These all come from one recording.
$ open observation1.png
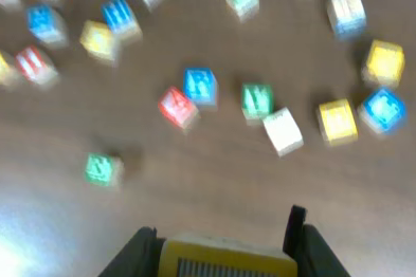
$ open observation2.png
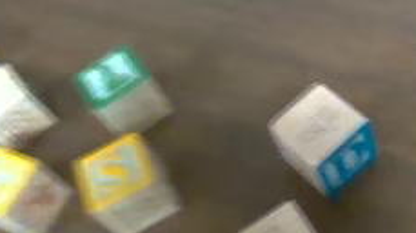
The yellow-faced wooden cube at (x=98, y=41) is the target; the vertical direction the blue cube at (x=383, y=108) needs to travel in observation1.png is up.
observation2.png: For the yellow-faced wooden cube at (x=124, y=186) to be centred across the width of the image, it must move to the right.
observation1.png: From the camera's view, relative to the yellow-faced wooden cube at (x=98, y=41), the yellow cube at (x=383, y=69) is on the right.
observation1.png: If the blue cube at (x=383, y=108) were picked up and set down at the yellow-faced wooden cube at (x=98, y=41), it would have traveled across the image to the left.
